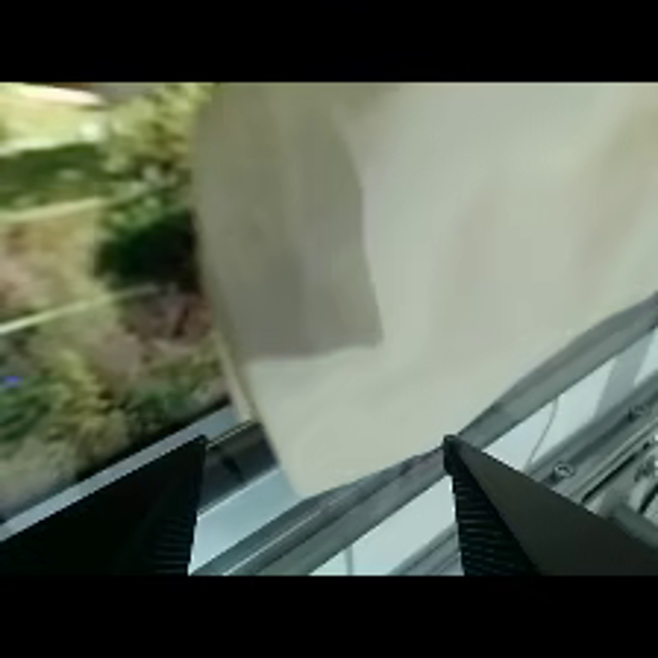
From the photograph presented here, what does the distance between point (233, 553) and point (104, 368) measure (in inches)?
3.68

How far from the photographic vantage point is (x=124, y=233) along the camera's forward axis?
14.4cm

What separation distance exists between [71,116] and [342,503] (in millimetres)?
169

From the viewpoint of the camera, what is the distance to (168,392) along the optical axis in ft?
0.569

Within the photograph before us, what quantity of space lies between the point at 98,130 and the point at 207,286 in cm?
4.4

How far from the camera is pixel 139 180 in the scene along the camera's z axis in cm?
14.0

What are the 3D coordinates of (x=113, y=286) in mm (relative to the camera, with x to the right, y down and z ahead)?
(-41, -11, 149)

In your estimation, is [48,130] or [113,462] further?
[113,462]

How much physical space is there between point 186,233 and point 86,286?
0.079 ft

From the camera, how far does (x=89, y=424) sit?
163 millimetres

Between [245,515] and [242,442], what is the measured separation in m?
0.031

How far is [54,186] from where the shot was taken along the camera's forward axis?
0.426 feet

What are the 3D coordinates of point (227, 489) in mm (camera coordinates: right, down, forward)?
(-23, 44, 207)

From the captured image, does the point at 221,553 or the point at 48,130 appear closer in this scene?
the point at 48,130

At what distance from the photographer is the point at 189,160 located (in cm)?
14.4

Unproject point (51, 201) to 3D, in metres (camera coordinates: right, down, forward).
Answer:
(-0.047, -0.026, 0.131)

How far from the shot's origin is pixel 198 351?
17.3 cm

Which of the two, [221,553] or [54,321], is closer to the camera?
[54,321]

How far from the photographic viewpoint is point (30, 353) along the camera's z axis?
14.5cm

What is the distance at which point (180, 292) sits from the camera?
0.527ft

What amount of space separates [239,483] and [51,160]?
11.4 centimetres
